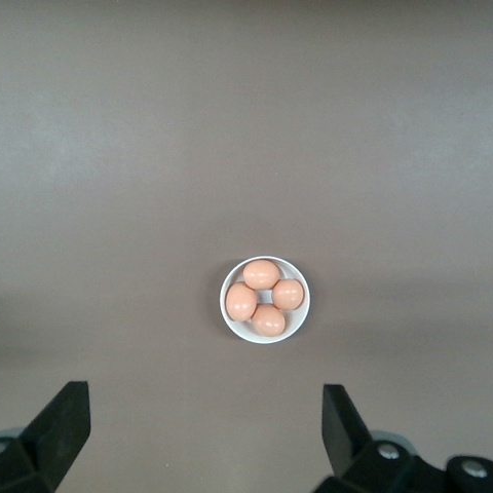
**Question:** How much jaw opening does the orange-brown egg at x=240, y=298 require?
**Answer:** 4.2 cm

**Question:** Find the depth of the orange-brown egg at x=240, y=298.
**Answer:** 53.7 cm

